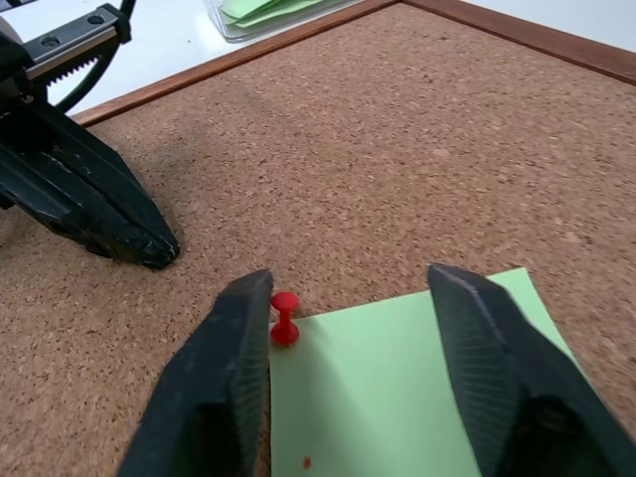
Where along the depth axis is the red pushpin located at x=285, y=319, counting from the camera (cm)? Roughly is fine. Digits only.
10
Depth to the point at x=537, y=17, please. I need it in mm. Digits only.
225
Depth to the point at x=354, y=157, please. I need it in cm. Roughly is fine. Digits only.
15
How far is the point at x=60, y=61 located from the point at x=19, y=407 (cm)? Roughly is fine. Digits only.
11
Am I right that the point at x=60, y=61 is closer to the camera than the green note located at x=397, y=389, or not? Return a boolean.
False
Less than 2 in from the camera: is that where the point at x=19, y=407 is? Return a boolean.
False
